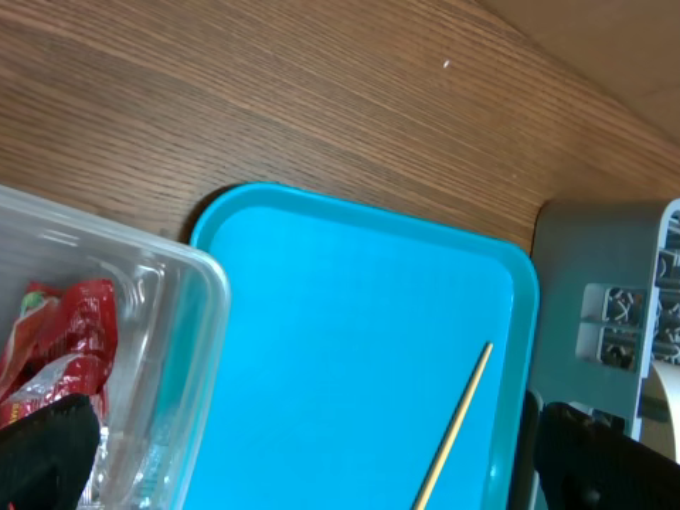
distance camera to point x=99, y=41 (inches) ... 10.1
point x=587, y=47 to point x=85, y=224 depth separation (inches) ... 9.7
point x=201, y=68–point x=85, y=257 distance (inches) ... 5.3
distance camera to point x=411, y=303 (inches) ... 14.3
